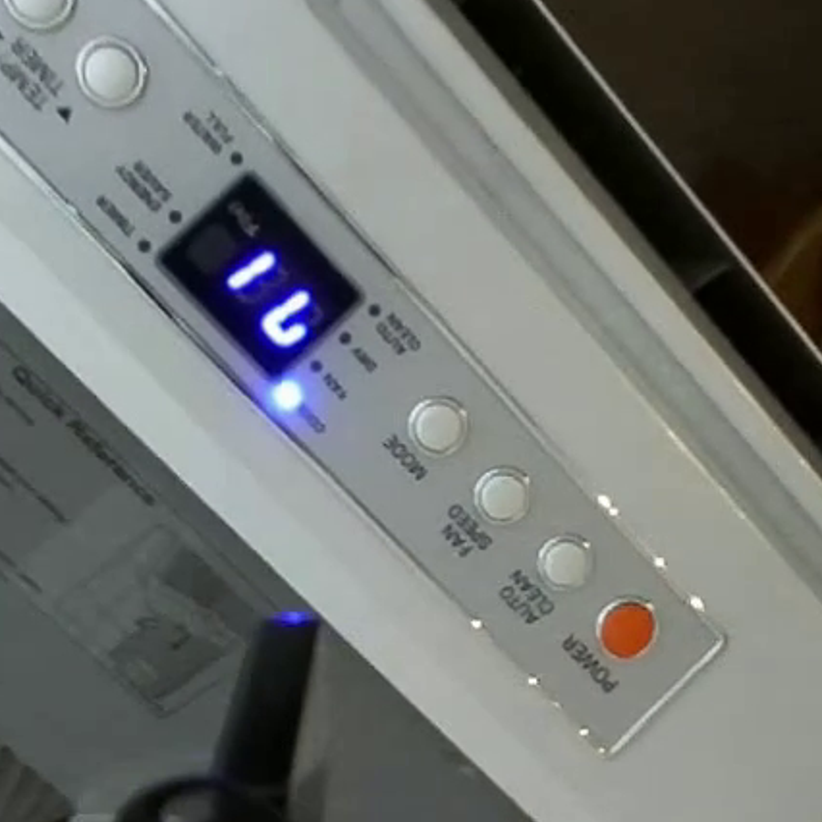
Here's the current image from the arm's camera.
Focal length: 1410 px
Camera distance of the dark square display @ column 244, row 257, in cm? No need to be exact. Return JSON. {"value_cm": 34}
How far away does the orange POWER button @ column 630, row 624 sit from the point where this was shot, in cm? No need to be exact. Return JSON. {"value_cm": 38}
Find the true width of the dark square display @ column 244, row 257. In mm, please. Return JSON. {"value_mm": 40}
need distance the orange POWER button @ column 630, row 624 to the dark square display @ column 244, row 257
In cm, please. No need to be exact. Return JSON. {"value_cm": 14}
